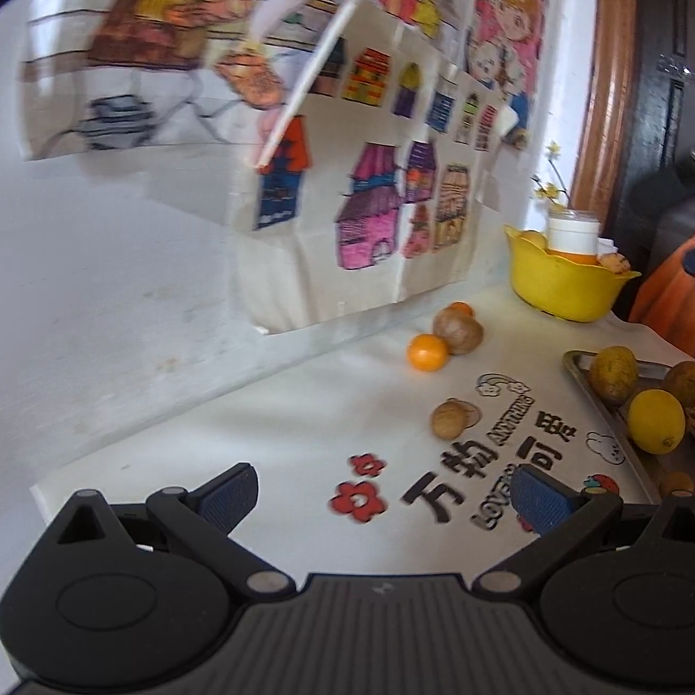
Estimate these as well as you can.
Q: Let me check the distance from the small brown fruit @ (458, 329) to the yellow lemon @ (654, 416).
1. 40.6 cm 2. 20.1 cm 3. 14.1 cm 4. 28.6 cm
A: 2. 20.1 cm
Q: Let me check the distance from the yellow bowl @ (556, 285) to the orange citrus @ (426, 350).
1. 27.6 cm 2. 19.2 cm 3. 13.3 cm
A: 1. 27.6 cm
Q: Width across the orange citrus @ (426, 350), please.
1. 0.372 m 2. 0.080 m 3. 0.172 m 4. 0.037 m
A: 4. 0.037 m
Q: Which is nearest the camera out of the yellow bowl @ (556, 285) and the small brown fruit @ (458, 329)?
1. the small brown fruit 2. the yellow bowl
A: 1. the small brown fruit
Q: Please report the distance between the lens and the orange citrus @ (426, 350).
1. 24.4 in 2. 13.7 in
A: 2. 13.7 in
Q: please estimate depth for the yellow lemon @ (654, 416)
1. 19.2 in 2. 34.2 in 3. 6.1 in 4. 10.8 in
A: 4. 10.8 in
